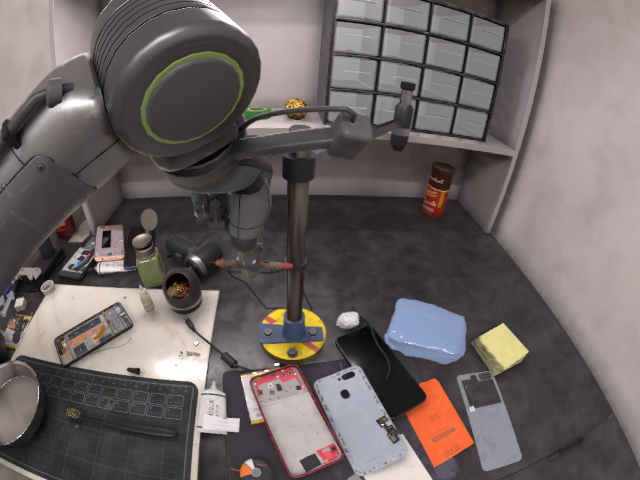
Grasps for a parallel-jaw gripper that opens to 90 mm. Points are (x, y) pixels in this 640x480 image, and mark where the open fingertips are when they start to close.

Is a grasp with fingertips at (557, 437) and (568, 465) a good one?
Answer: Yes

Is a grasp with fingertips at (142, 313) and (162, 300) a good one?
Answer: No

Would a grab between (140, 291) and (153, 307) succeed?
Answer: Yes

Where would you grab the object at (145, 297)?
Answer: [[134, 305], [158, 293]]

